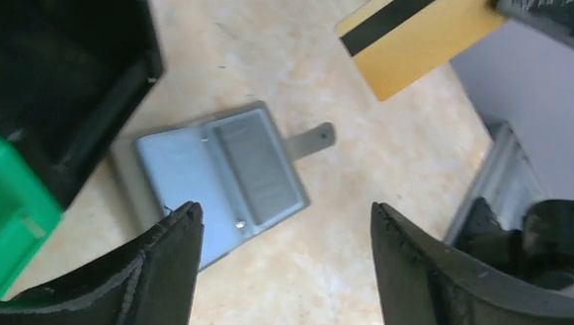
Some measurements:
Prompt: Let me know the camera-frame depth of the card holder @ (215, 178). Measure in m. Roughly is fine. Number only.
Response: 0.32

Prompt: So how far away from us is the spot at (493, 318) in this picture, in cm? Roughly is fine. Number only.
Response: 6

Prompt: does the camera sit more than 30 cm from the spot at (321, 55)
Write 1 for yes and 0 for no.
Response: 1

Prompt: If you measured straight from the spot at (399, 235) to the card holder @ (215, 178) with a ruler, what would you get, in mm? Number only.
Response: 223

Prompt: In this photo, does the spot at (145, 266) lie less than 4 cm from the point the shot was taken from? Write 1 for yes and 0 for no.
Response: 0

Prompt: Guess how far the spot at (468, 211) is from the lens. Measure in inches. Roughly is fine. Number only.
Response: 22

